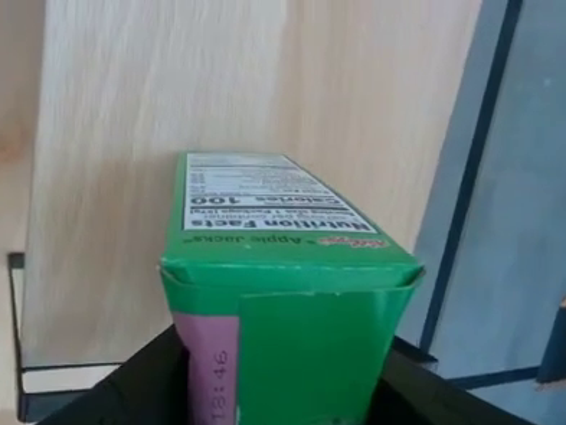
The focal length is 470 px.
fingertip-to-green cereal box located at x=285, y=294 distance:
4.3 cm
